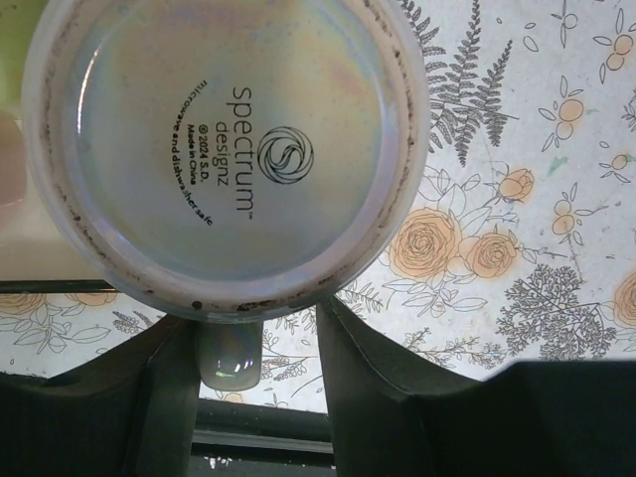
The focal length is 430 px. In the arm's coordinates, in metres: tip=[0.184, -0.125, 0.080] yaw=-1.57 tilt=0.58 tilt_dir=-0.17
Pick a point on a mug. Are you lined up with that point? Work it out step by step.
Mug: at (226, 116)
Going straight down, the gripper lands at: (249, 237)
Gap right in the picture: about -0.012 m
Gap up in the picture: about 0.061 m
Picture right, in the arm's axes = (cos(yaw), sin(yaw)) = (cos(-1.57), sin(-1.57)) = (0.001, -1.000)
Picture up, in the arm's axes = (-sin(yaw), cos(yaw)) = (1.000, 0.001)
Move = gap right * picture right + gap up * picture up = -0.012 * (0.001, -1.000) + 0.061 * (1.000, 0.001) = (0.061, 0.012) m
Goal = tip + move = (0.184, -0.125) + (0.061, 0.012) = (0.245, -0.113) m
Distance to move = sqrt(0.061^2 + 0.012^2) = 0.062 m
Lined up (within 0.02 m)? 0.062 >= 0.02, so no
